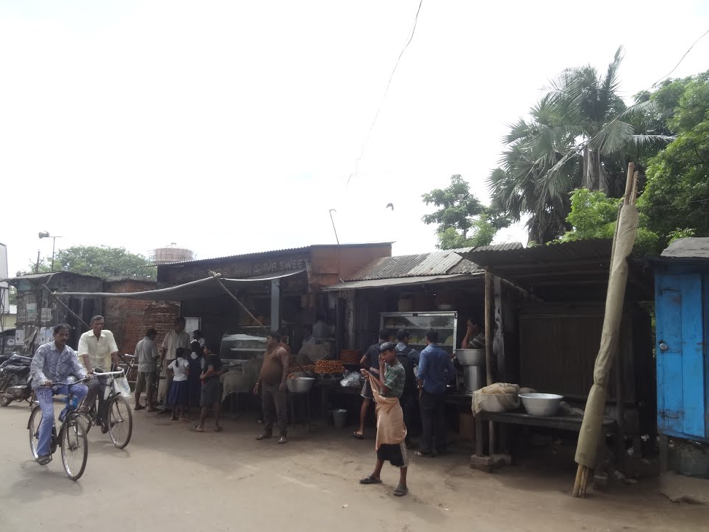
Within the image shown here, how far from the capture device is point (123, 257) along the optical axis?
40411mm

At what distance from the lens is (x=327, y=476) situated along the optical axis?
6732 millimetres

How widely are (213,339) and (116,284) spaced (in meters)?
5.05

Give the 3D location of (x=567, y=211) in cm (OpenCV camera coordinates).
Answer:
(744, -189, 1784)

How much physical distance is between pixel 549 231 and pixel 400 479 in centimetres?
1442

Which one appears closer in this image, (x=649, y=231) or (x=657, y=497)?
(x=657, y=497)

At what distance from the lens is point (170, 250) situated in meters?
36.8

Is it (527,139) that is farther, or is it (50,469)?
(527,139)

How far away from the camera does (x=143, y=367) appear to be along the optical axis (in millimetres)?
11651

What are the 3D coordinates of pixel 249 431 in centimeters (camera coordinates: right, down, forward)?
(-198, 313, 961)

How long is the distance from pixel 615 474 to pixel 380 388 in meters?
3.18

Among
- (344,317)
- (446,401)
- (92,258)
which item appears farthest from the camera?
(92,258)

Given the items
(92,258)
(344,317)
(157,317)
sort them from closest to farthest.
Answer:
(344,317) < (157,317) < (92,258)

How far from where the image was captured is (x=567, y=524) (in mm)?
4973

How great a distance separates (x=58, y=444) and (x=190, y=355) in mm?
4660

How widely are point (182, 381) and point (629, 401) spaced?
324 inches

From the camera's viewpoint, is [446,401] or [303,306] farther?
[303,306]

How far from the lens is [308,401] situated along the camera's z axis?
389 inches

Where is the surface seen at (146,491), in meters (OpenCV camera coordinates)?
(-2.39, 2.59, 5.86)

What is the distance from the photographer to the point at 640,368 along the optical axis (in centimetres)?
842

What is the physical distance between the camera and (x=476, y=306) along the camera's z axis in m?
10.3

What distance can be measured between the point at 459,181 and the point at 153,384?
16880 millimetres

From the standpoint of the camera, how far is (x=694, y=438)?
5800 millimetres
